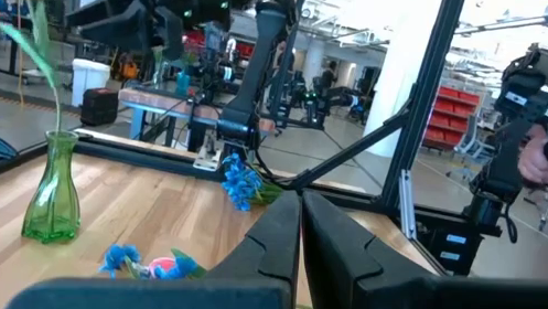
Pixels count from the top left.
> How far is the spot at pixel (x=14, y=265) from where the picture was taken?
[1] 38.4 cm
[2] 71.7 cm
[1]
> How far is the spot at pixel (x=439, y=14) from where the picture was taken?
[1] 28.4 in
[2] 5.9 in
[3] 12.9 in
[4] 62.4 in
[1]
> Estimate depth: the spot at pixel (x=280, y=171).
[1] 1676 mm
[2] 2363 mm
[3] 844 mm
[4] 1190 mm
[3]
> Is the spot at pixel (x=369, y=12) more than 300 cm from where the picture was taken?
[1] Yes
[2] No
[1]
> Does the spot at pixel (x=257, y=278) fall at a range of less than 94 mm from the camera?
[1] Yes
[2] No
[1]
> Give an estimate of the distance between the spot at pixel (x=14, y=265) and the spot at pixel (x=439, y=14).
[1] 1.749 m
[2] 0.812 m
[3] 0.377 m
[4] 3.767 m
[2]
